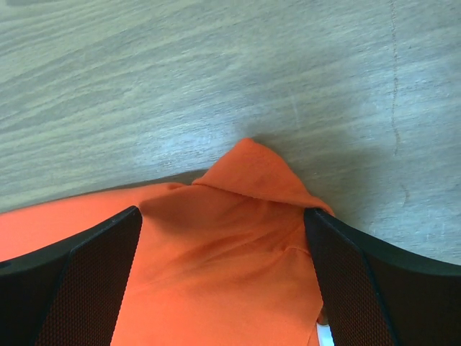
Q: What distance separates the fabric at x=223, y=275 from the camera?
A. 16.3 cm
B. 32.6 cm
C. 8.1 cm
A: A
